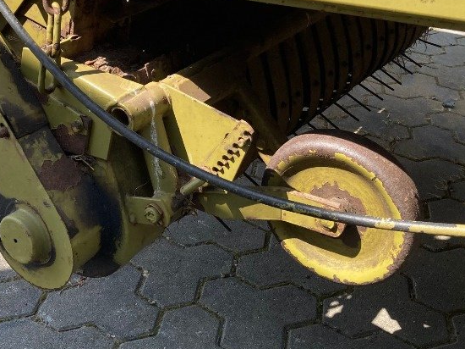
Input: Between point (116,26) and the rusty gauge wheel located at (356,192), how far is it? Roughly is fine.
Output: They're about 57 cm apart.
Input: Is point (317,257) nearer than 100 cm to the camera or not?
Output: no
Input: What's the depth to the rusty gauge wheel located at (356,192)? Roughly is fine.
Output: The depth is 152 cm.
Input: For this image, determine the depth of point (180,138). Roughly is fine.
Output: It's about 165 cm away.
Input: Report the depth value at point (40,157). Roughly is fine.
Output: Roughly 164 cm.
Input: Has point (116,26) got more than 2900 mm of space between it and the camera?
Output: no
